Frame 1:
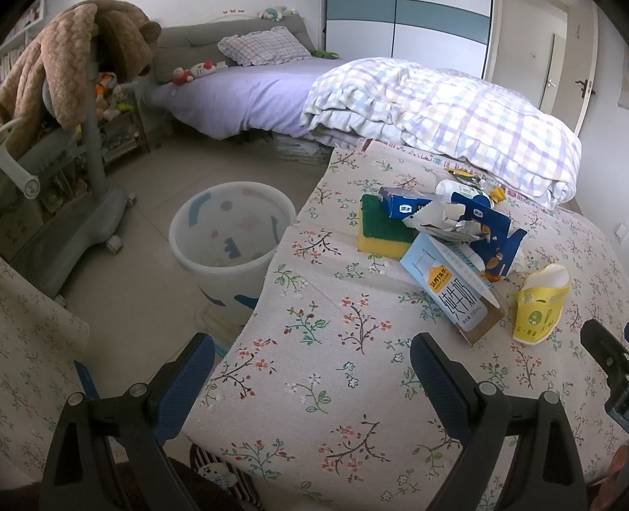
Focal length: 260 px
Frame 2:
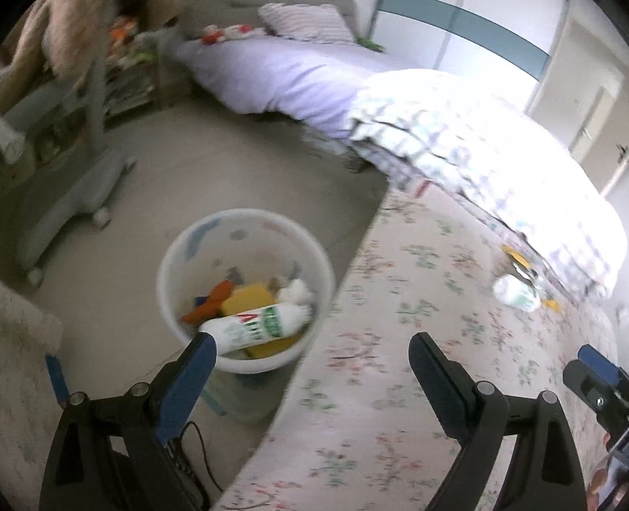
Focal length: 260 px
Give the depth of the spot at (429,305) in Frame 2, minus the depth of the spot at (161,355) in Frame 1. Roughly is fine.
-0.23 metres

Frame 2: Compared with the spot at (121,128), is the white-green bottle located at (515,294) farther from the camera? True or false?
false

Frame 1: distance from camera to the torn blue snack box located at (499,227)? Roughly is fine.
0.24 metres

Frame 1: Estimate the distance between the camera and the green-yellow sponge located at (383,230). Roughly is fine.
0.27 metres

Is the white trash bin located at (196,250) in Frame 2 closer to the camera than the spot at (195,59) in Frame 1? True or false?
true

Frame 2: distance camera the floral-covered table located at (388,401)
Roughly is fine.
0.19 metres

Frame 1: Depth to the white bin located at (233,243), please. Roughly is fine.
0.49 metres

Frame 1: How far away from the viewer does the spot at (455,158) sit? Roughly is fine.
0.45 metres

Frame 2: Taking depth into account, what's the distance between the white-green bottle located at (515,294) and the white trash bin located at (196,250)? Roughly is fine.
0.41 metres

